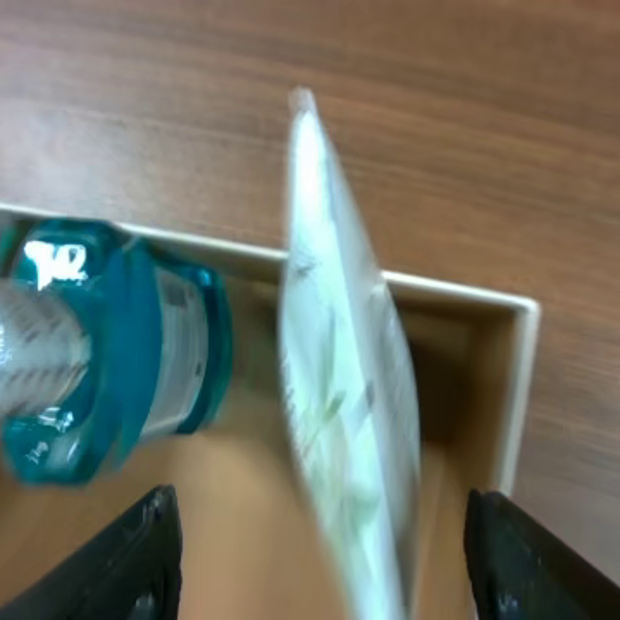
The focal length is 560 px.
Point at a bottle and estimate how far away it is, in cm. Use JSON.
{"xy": [73, 350], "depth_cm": 13.2}
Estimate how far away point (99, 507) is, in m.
0.276
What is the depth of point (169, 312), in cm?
18.7
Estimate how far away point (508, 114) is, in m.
0.284
